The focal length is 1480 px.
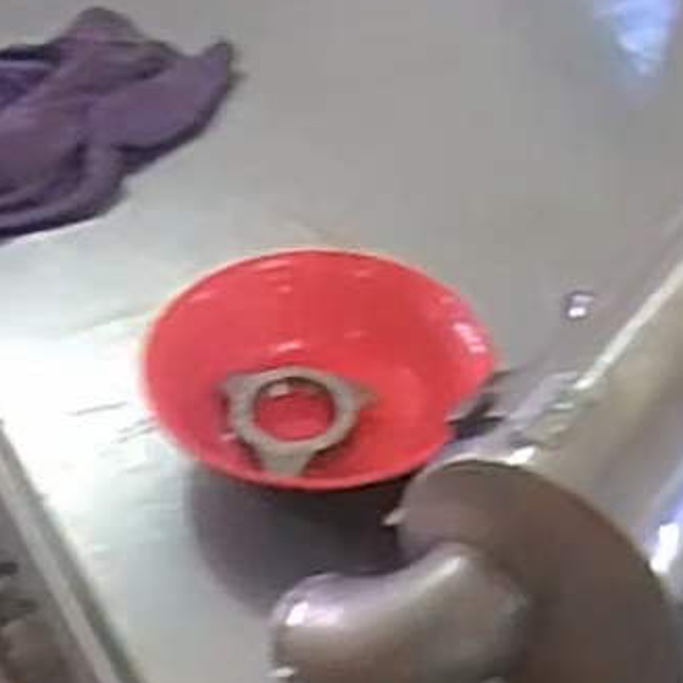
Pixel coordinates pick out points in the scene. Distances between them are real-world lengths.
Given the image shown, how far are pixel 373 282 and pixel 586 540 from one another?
253 millimetres

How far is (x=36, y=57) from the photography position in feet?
3.09

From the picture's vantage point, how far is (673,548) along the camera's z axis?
590 mm

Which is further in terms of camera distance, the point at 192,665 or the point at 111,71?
the point at 111,71

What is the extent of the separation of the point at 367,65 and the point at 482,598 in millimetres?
639

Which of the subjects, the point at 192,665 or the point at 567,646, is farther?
the point at 192,665

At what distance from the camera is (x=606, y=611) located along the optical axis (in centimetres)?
57.5

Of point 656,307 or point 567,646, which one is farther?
point 656,307

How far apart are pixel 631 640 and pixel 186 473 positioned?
0.26 m

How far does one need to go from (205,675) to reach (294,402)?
0.559 ft

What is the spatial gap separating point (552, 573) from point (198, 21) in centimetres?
59.5

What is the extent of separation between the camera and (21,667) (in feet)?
4.88

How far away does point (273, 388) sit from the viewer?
77.6 cm

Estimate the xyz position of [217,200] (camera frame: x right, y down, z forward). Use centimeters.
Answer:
(-7.4, -8.4, 88.9)

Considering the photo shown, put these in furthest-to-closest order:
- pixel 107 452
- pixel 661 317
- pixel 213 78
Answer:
1. pixel 213 78
2. pixel 107 452
3. pixel 661 317

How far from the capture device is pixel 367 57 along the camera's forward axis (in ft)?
3.75

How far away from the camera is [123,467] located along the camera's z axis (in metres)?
0.76

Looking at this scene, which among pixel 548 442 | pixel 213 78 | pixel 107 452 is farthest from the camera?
pixel 213 78

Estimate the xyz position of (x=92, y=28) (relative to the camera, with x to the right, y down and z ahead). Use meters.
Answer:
(-0.161, -0.203, 0.970)

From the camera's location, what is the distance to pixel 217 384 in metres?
0.76

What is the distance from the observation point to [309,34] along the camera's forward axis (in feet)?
3.67

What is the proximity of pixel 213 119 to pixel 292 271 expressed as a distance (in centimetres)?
23.0

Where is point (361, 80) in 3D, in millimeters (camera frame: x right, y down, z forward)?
(16, -200, 1140)
